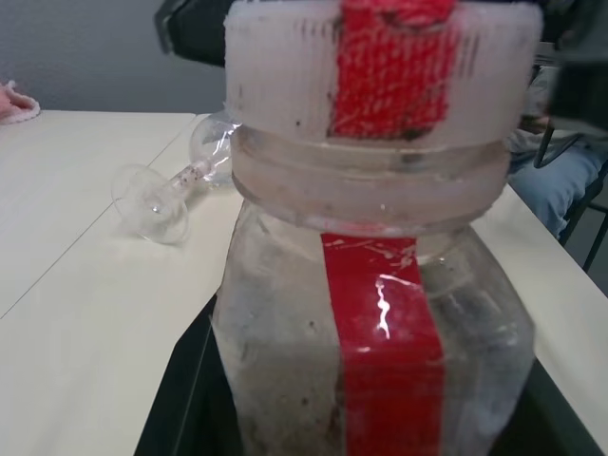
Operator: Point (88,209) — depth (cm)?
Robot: approx. 36.1 centimeters
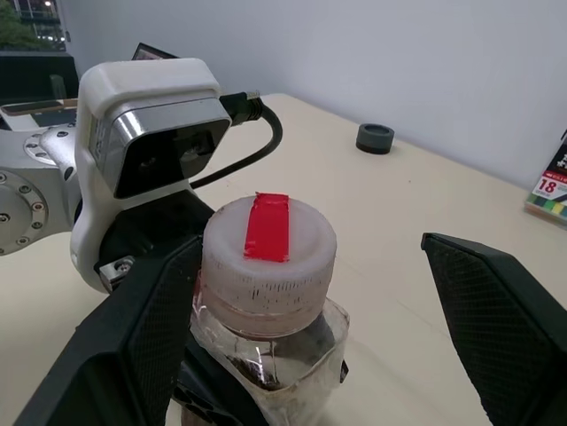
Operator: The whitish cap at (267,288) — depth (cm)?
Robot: approx. 9.6 centimeters
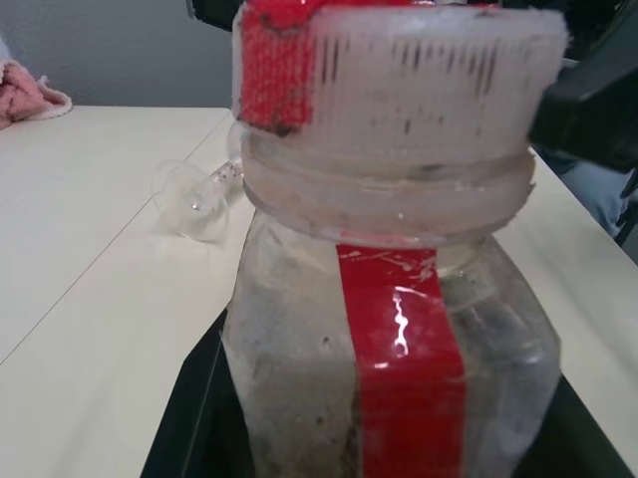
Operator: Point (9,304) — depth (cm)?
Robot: approx. 27.1 centimeters
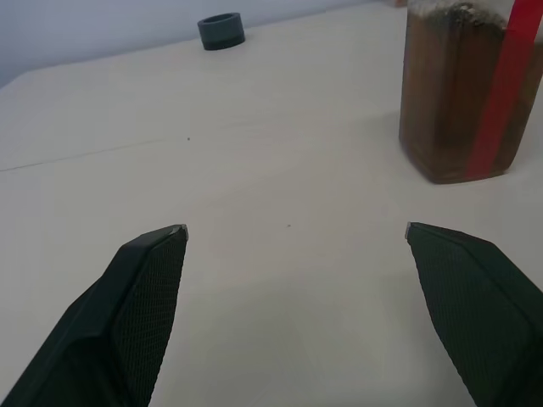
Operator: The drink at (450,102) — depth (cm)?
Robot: approx. 15.4 centimeters
